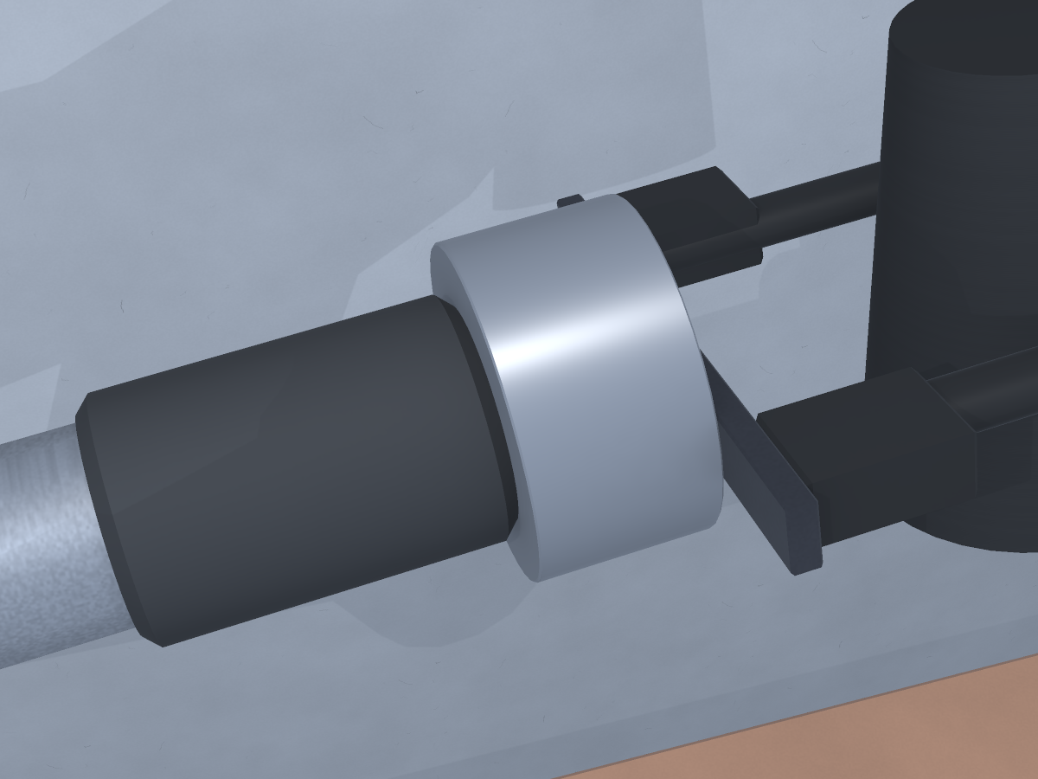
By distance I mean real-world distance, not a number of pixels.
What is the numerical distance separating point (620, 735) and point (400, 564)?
552 mm

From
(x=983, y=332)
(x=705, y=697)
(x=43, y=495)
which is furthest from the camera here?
(x=705, y=697)

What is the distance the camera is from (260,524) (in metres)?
0.308

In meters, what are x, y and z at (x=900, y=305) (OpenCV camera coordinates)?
(0.077, -0.017, 0.349)

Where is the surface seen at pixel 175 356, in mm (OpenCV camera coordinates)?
(-118, -11, 593)

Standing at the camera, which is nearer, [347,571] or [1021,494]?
[347,571]

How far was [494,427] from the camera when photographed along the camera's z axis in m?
0.315

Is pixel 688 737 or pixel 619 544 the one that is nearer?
pixel 619 544

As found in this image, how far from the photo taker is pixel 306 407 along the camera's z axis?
12.25 inches

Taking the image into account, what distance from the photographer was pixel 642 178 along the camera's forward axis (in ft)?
1.965

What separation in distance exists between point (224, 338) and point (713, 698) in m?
0.369

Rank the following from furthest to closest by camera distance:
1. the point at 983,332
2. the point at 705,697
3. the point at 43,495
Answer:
the point at 705,697
the point at 983,332
the point at 43,495

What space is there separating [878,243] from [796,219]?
1.14 inches

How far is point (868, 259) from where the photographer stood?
663mm

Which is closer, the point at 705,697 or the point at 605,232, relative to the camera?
the point at 605,232

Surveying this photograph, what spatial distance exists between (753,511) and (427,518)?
0.194 ft

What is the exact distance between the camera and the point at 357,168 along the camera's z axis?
55.9cm

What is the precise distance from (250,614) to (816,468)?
0.108 m

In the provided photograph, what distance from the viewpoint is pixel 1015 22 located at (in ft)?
1.079

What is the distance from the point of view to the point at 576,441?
1.009 feet

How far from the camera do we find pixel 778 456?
30.0cm

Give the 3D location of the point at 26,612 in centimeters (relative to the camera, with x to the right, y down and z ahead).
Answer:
(-8.8, 4.0, 30.8)

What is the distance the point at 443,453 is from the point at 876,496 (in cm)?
7.7
